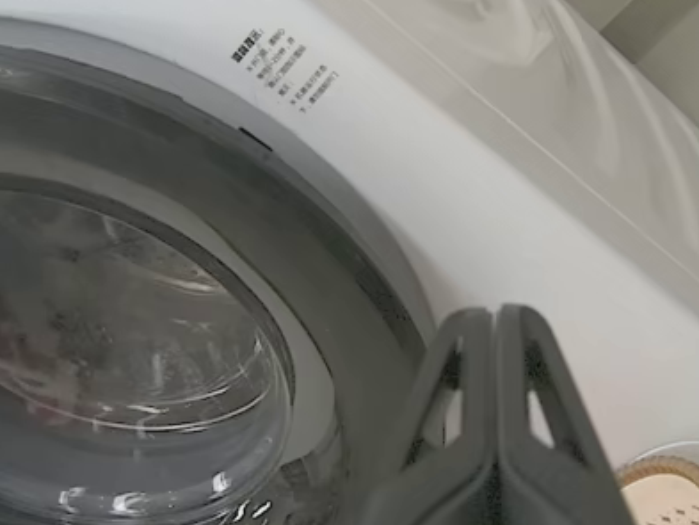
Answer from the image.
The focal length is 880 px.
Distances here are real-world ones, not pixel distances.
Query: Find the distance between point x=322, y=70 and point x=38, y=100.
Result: 13.5 centimeters
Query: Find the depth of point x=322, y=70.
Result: 45.0 centimeters
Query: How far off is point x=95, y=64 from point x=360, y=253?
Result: 16.2 centimeters
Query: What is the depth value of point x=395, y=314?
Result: 48.4 centimeters
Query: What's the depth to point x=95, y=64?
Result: 45.2 centimeters
